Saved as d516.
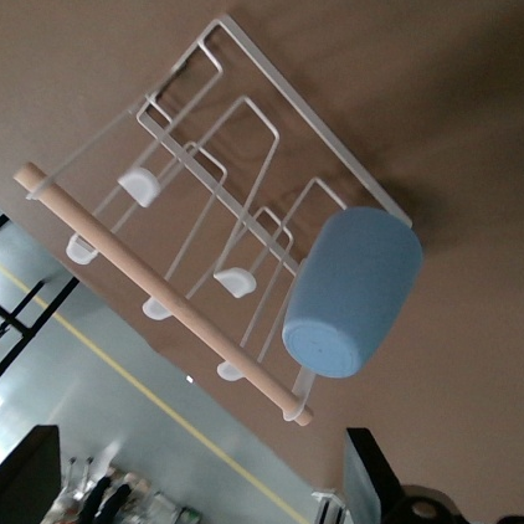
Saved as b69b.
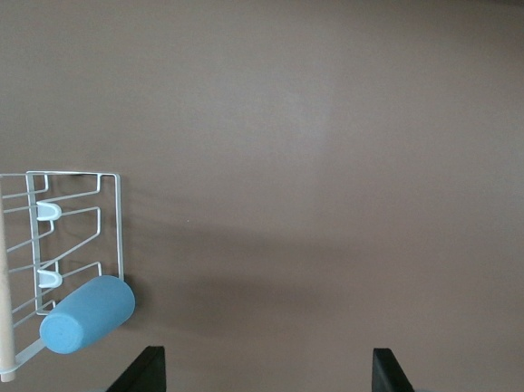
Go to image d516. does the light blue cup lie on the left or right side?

Right

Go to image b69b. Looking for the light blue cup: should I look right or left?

Left

